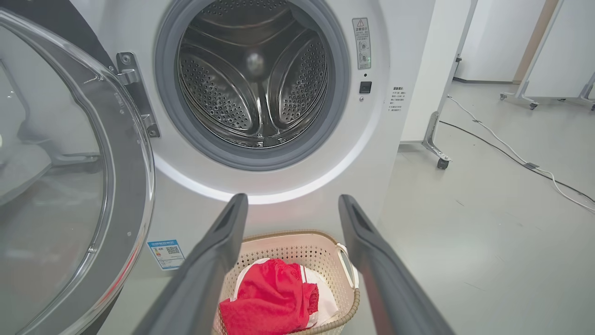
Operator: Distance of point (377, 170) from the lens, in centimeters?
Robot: 51.6 cm.
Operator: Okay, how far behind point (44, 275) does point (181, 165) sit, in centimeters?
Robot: Roughly 25.8 cm farther from the camera.
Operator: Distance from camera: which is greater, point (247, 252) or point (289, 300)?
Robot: Point (247, 252) lies farther out.
